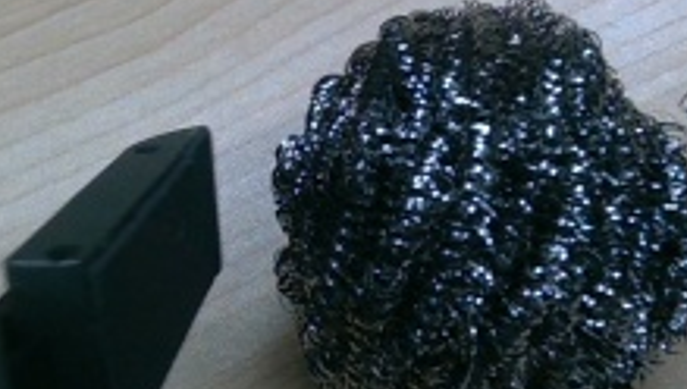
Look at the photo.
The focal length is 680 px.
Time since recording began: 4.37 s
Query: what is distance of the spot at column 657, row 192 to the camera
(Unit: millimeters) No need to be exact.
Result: 76 mm.
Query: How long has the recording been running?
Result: 4.37 s
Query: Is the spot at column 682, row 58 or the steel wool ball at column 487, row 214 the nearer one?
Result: The steel wool ball at column 487, row 214.
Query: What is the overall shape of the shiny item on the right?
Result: Roughly round, like a ball
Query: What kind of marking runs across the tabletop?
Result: Wood grain lines
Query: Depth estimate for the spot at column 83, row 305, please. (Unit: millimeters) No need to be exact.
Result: 67 mm.
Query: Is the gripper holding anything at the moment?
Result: No, nothing
